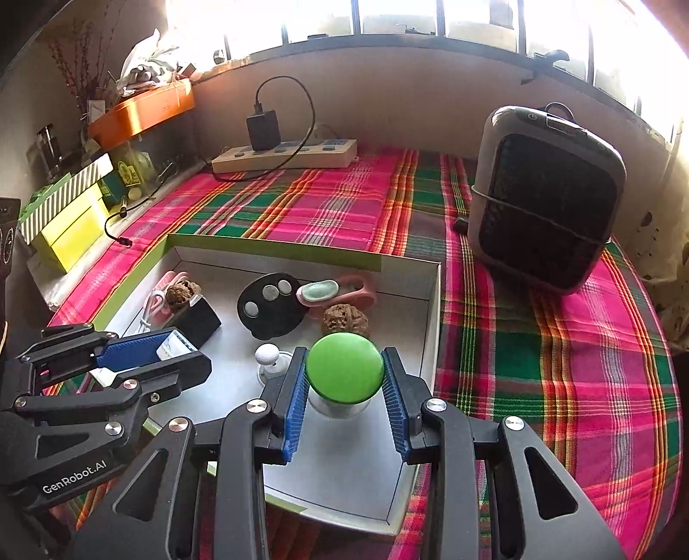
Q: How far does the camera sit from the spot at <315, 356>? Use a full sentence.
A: From the look of it, the spot at <315, 356> is 11 centimetres from the camera.
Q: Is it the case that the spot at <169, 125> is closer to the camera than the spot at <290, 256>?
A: nope
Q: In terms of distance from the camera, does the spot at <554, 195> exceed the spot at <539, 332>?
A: nope
